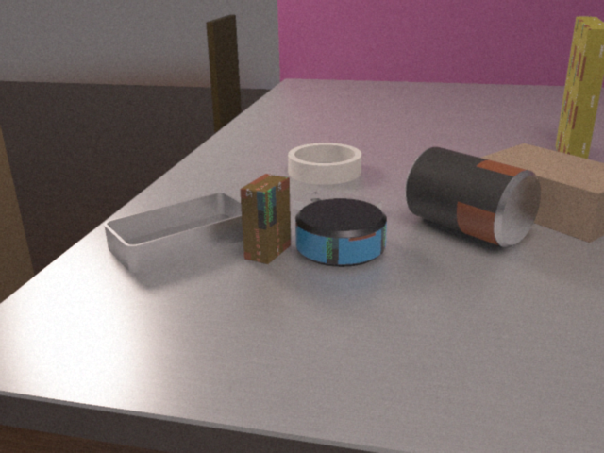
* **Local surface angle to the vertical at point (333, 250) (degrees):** 0°
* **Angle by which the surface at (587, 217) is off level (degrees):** 90°
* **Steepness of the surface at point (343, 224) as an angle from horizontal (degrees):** 0°
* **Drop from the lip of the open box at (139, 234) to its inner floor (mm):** 24mm
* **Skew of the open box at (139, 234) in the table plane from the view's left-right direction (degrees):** 36°
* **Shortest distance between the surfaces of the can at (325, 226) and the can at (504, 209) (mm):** 42mm
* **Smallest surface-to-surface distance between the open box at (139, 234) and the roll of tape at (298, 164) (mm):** 128mm
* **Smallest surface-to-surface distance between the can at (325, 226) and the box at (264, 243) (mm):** 5mm
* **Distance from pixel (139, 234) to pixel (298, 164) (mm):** 222mm
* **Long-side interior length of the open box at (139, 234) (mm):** 126mm
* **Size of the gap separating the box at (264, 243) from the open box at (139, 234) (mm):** 18mm
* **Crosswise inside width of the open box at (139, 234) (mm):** 65mm
